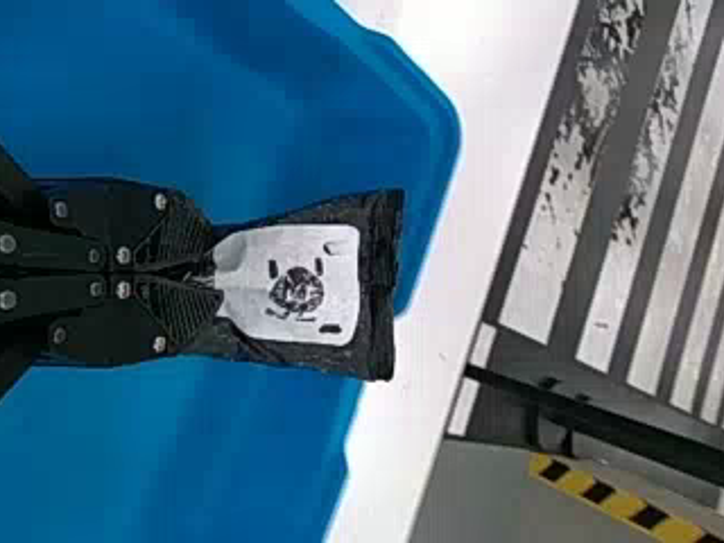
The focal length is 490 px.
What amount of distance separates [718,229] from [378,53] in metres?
4.17

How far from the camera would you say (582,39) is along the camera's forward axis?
1.92 meters

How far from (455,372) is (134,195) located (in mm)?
344

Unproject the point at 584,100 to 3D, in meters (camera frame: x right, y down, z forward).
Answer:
(0.924, -0.708, 2.000)

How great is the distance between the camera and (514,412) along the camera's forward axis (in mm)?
2004

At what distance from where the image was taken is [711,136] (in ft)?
10.15

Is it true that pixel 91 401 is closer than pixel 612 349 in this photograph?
Yes

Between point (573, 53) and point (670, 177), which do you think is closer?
point (573, 53)

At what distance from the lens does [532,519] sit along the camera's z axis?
6.704 feet

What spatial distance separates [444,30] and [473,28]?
0.04 metres

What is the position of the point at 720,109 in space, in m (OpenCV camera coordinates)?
(2.361, -1.066, 3.143)

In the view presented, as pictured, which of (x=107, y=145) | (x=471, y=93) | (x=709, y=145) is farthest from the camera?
(x=709, y=145)

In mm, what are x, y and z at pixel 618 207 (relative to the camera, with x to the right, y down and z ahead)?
(1254, -315, 2358)

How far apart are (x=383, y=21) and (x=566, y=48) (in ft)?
6.04

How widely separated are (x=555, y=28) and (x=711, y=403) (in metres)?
4.83

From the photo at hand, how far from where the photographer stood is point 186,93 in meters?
0.25

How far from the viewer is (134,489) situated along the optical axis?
0.26 m

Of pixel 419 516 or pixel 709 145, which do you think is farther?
pixel 709 145

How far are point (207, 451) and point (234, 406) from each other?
0.096 ft

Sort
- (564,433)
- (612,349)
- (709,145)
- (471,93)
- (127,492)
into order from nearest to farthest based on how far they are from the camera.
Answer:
(127,492) < (471,93) < (564,433) < (612,349) < (709,145)

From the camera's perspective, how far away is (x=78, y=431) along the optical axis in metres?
0.24

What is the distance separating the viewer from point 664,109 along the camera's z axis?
2544 mm

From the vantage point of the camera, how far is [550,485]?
80.36 inches
